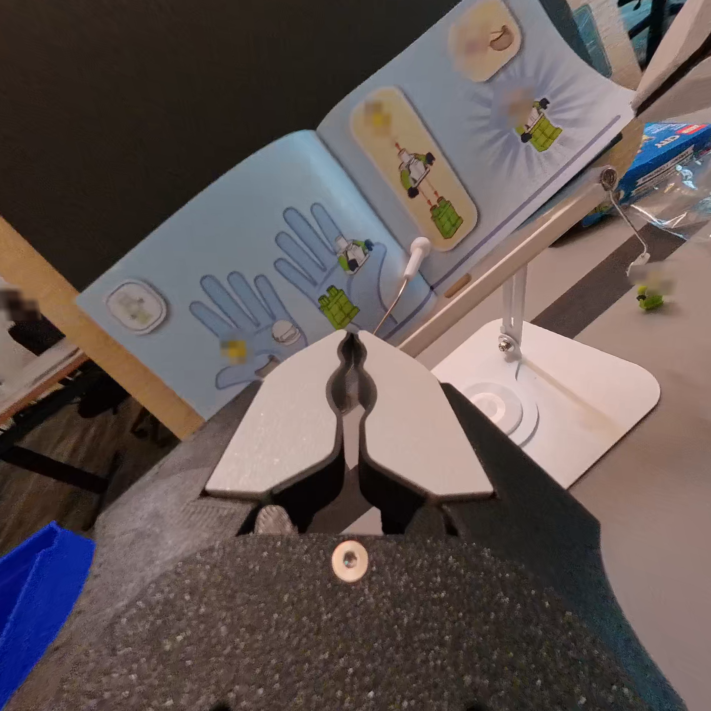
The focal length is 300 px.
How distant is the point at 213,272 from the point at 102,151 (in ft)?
0.219

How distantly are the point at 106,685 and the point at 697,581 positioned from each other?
273mm

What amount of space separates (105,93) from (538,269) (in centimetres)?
42.8

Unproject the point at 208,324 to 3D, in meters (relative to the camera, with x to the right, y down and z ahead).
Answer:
(-0.066, -0.014, 0.133)

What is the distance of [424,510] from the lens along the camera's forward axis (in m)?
0.060

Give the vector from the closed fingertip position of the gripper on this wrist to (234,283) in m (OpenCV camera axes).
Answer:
(-0.053, -0.023, -0.011)

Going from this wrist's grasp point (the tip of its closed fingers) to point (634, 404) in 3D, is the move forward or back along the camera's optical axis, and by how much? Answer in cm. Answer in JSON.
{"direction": "forward", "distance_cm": 9.1}

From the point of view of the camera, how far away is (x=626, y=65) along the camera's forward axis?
176 millimetres

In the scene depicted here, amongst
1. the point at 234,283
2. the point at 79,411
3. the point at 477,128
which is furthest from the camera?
the point at 79,411

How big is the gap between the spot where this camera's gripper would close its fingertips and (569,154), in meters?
0.158

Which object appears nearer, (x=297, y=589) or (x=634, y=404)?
(x=297, y=589)

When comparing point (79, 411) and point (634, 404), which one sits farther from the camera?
point (79, 411)

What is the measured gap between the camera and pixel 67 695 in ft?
0.119

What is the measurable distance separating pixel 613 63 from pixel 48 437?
4490 mm

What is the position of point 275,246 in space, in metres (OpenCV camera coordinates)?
(-0.036, -0.049, 0.133)

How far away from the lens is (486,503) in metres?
0.062

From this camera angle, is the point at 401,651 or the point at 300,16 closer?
the point at 401,651

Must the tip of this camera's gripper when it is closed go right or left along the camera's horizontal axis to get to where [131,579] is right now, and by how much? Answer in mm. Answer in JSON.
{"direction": "left", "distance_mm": 36}

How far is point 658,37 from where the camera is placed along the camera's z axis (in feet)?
6.573

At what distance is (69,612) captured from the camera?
0.996 ft

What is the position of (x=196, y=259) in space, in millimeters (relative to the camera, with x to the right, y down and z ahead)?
(-70, -42, 130)

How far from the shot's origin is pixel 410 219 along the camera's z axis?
0.155 metres

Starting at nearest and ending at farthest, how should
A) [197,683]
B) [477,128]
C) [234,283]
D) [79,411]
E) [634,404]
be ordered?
[197,683], [234,283], [477,128], [634,404], [79,411]

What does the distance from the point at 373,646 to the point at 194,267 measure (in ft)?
0.459

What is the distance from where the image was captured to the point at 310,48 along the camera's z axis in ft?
0.444

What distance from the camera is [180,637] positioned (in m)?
0.041

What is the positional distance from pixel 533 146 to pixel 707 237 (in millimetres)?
286
